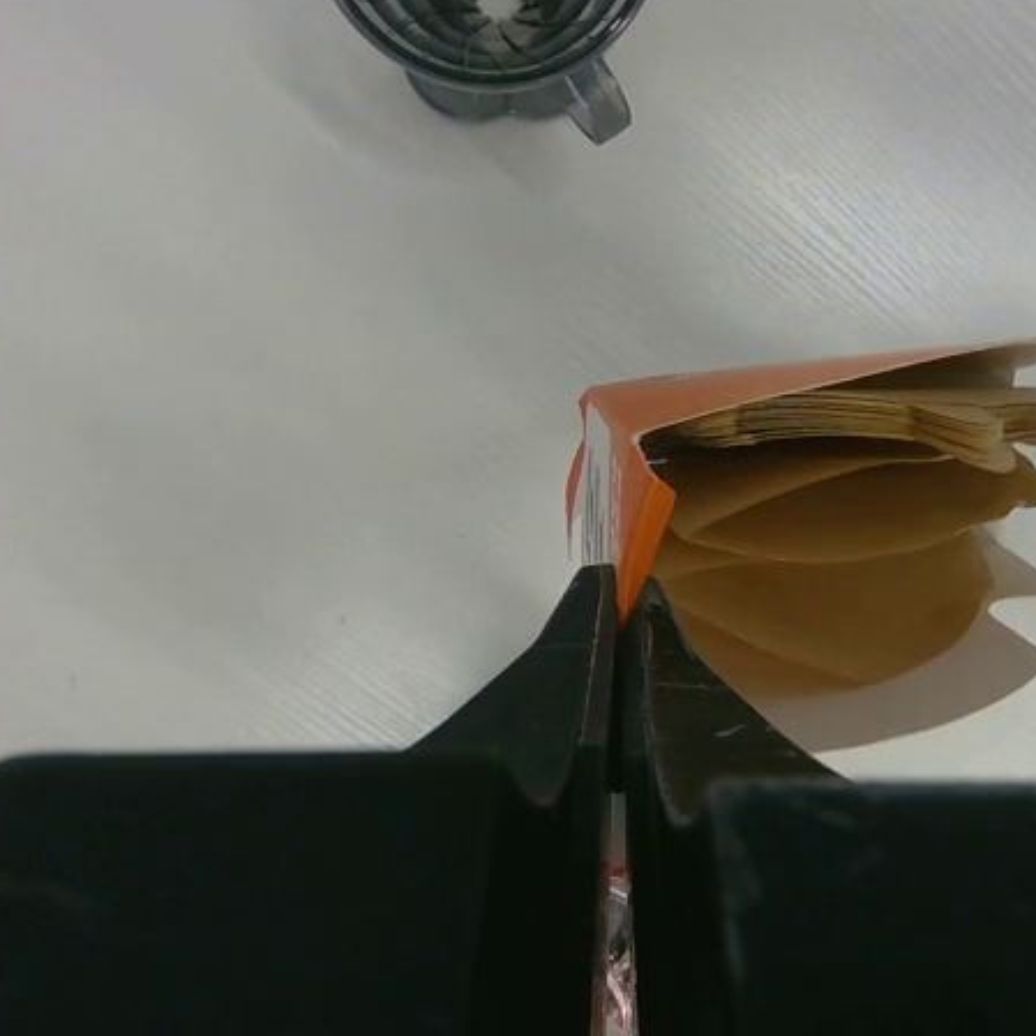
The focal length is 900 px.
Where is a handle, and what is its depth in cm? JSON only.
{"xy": [596, 100], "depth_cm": 27.9}
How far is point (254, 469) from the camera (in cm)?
35.7
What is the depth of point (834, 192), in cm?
35.7
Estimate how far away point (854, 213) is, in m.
0.359
